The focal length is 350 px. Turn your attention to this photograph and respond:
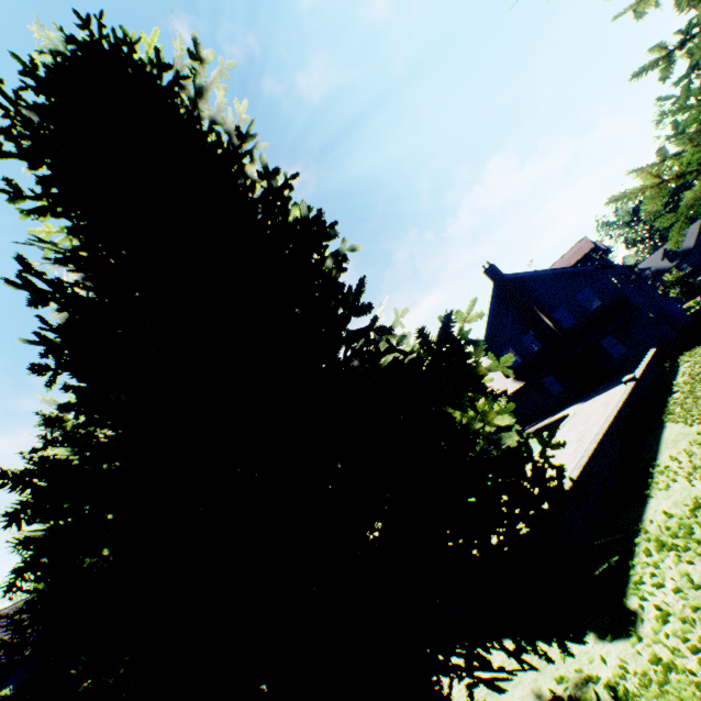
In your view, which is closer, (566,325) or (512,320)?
(512,320)

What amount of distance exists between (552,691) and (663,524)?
3.21 m

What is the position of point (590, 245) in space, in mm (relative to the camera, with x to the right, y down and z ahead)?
(20496, -8930, 29853)

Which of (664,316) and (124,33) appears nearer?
(124,33)

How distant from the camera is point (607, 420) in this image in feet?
31.2

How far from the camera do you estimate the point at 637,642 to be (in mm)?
3747

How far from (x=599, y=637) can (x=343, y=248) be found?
222 inches

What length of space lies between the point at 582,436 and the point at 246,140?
14999mm

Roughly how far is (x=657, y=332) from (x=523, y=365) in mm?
8766

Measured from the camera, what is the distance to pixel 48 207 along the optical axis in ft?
15.7

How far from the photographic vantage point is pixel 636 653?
3.65 metres

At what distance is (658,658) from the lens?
3403 mm

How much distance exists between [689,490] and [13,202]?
10915 mm

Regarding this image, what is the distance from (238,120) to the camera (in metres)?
5.83

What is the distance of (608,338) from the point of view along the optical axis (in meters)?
25.0

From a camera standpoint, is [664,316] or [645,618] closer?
[645,618]

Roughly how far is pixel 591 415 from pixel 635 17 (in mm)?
17471

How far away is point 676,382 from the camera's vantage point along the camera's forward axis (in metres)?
12.5

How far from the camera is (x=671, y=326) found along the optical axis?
87.4 feet

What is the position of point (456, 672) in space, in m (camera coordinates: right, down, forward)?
(0.60, 1.81, 1.97)

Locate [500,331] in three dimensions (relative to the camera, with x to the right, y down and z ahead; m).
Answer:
(12.89, -1.65, 30.00)

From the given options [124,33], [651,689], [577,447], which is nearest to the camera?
[651,689]

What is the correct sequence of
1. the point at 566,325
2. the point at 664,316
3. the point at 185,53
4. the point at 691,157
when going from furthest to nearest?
the point at 566,325
the point at 664,316
the point at 185,53
the point at 691,157
